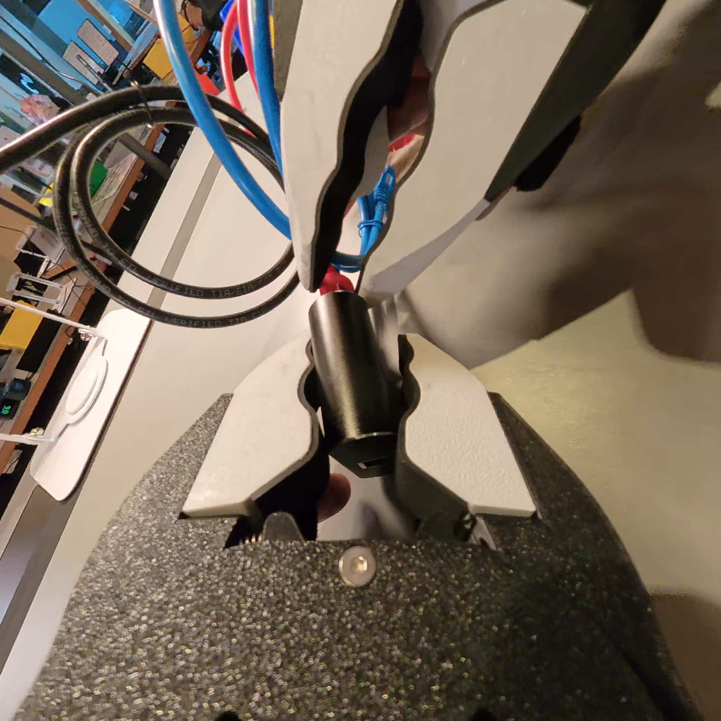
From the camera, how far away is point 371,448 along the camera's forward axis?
0.086 meters

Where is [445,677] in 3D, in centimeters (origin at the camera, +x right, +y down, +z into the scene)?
(1.1, 4.1, 3.9)

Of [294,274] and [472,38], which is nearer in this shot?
[472,38]

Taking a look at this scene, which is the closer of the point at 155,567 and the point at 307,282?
the point at 155,567

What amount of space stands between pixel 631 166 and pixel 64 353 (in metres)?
1.763

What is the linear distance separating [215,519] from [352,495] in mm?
101

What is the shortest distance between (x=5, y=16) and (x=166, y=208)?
871.2 centimetres

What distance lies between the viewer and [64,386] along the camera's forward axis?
4.152 ft

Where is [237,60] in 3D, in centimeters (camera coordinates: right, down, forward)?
(-73.0, -177.4, 179.0)

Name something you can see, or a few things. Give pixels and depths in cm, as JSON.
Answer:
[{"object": "black cylindrical adapter", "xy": [351, 374], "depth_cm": 8.9}]

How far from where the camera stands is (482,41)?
2.85 inches

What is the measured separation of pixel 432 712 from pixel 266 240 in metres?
0.310

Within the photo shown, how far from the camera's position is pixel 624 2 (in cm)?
6.4

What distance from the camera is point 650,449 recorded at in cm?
10.2

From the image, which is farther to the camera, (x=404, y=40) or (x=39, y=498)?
(x=39, y=498)

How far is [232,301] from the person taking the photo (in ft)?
0.915

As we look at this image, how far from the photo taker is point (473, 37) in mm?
72

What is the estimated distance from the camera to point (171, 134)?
5.458 feet
